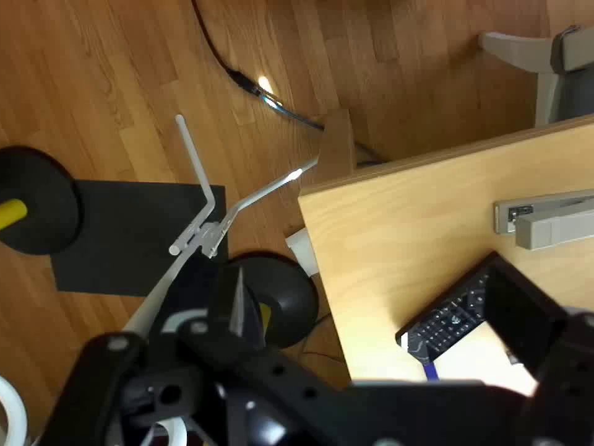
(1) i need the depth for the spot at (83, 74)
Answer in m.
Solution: about 1.29m
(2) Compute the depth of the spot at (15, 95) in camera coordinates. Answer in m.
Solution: about 1.34m
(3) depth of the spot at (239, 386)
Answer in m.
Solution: about 0.09m
